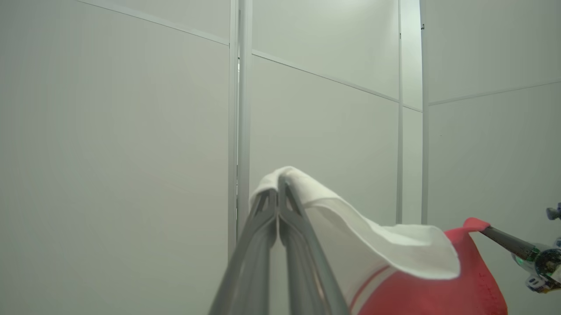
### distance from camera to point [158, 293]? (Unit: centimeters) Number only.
48.6

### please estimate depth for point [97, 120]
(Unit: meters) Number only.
0.424

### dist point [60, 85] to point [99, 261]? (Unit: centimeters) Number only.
36.1

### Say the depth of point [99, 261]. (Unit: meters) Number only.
0.430

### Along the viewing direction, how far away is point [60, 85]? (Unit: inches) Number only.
15.4

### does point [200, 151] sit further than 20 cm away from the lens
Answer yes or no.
yes

